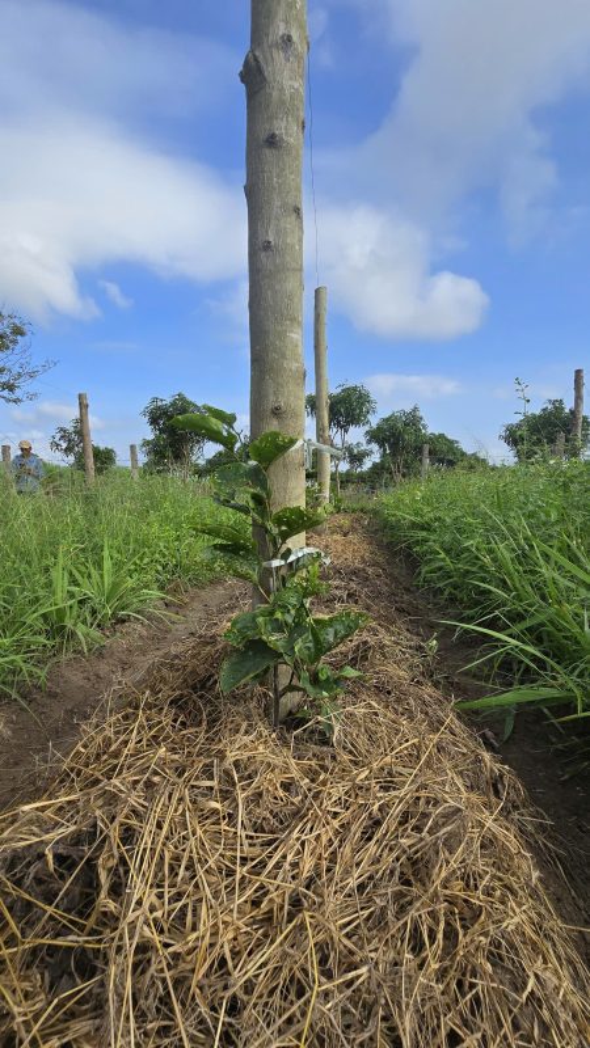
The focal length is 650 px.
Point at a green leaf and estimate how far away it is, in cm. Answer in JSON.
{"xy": [517, 698], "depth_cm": 161.3}
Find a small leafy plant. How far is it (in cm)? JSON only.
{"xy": [272, 575], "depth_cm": 141.6}
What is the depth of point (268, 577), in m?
1.435
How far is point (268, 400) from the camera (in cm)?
143.1
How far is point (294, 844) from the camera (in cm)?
120.9
